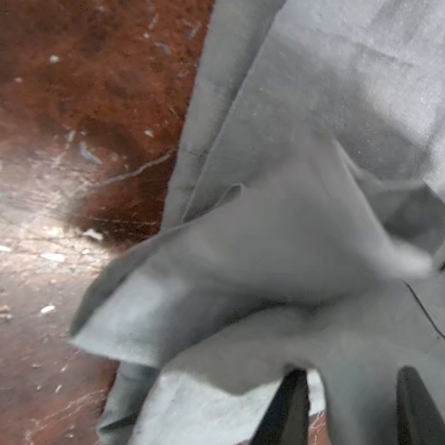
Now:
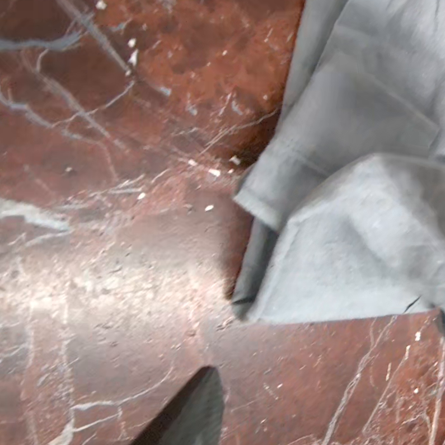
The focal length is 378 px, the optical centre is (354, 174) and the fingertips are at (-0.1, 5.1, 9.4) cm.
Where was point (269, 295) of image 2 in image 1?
out of view
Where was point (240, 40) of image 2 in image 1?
[89, 35]
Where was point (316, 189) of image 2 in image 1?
[219, 331]
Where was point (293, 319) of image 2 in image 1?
out of view
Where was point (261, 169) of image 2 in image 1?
[129, 295]
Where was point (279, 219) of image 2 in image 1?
[157, 360]
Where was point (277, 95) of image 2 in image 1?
[172, 130]
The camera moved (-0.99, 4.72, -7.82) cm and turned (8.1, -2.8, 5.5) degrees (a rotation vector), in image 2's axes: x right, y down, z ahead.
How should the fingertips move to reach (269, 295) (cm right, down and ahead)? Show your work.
In image 1: out of view, so can't triangulate
Depth ≈ 18.5 cm
Right of the camera ≈ -4.2 cm
Down from the camera ≈ 5.5 cm
From the fingertips = (right, down, depth) − fingertips = (-4.2, 5.5, 18.5) − (-0.1, 5.1, 9.4) = (-4.1, 0.4, 9.1) cm
Between the fingers? no
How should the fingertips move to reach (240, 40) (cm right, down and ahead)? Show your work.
In image 1: (89, 35)
Lens distortion: small
Corrected for the turn = (89, 35) rotated by (-8.1, 2.8, -5.5) degrees = (116, 119)
Shift in x = 116 − 240 = -124 px
Pixels from centre = 116 − 354 = -238 px
Depth = (focal length × move right − pixels from centre × move ahead) / shift = (378 × (-0.99) − (-238) × (-7.82)) / (-124) = (-374.22 − 1861.16) / (-124) = -2235.38 / (-124) = 18.0 cm
Right of the camera ≈ -5.4 cm
Down from the camera ≈ -6.0 cm
From the fingertips = (right, down, depth) − fingertips = (-5.4, -6.0, 18.0) − (-0.1, 5.1, 9.4) = (-5.3, -11.1, 8.6) cm
Between the fingers? no
